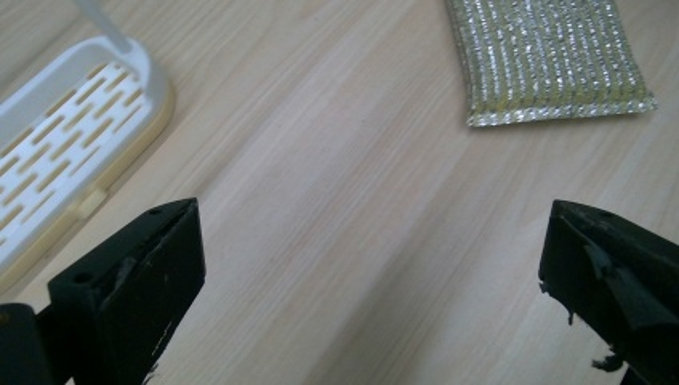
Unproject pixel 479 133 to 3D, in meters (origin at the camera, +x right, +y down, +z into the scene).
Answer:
(0.077, -0.032, 0.190)

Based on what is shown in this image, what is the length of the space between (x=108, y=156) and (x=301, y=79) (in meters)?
0.116

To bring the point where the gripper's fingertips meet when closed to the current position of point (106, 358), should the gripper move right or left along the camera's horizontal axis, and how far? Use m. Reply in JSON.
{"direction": "left", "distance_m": 0.049}

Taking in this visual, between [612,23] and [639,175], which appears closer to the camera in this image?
[639,175]

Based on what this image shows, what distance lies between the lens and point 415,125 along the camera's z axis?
0.637ft

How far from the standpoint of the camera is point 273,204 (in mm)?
185

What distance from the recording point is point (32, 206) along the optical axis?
0.603 ft

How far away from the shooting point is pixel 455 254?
169 millimetres

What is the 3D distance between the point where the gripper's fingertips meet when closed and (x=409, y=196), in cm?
7.2

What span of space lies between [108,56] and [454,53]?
0.206 meters

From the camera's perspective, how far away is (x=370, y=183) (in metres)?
0.185

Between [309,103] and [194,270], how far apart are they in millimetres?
141

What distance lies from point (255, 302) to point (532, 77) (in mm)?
191

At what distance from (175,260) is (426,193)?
13.3 centimetres

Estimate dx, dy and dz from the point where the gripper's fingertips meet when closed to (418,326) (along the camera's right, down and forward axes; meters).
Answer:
(0.027, 0.054, 0.046)

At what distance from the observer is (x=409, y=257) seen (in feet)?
0.559

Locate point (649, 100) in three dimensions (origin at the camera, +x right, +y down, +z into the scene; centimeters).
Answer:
(16.6, -5.0, 18.5)

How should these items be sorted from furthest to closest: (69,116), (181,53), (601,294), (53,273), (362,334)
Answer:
(181,53)
(69,116)
(53,273)
(362,334)
(601,294)

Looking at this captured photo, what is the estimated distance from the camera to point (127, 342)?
6.2 cm

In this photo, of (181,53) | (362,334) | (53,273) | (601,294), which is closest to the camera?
(601,294)

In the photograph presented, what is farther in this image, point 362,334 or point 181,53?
point 181,53

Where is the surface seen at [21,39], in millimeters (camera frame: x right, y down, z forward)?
(-219, -106, 239)

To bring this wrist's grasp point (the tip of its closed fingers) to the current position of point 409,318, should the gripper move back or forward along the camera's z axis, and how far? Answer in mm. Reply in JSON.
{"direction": "forward", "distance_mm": 47}

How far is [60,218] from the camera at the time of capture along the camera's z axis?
0.597 ft

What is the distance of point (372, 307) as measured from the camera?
0.164 m

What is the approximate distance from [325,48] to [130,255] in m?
0.186

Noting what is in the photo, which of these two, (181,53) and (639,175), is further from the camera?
(181,53)
